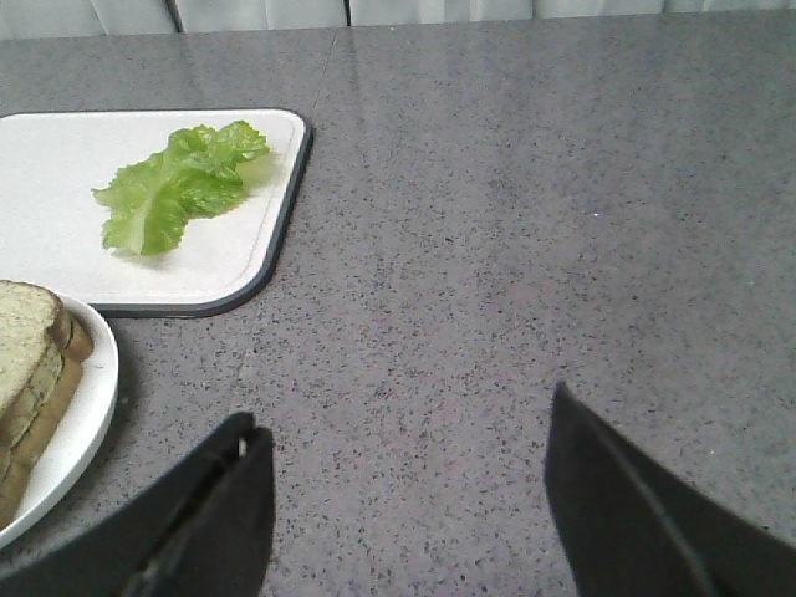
The lateral move that lines the hand up with the plate at (70, 450) is seventeen centimetres left.
The sideways correction needed to align the end effector with the lettuce is sixteen centimetres left.
The bread lies ahead of the gripper tips, along the gripper axis, by twenty centimetres.
Only counting the approach direction, the plate at (70, 450) is forward of the fingertip plane by seventeen centimetres.
To center on the bread, the arm must translate left.
Moving straight along its axis, the tool tip reaches the level of the lettuce after thirty-five centimetres.
